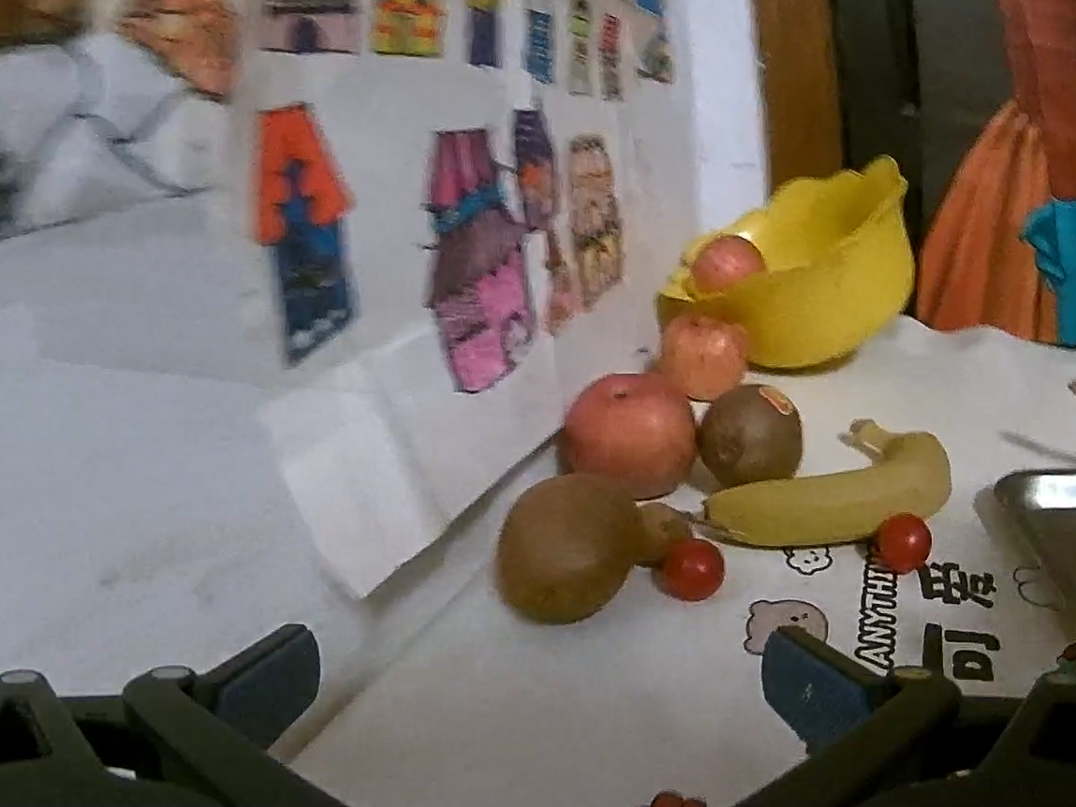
[request] What's the grasp width for the cherry tomato at (693, 567)?
[reply] 25 millimetres.
[request] Camera distance of the cherry tomato at (693, 567)?
A) 267 millimetres
B) 156 millimetres
[reply] A
[request] Between the cherry tomato at (693, 567) and the banana at (833, 508), what's the distance?
A) 35 millimetres
B) 76 millimetres
[reply] B
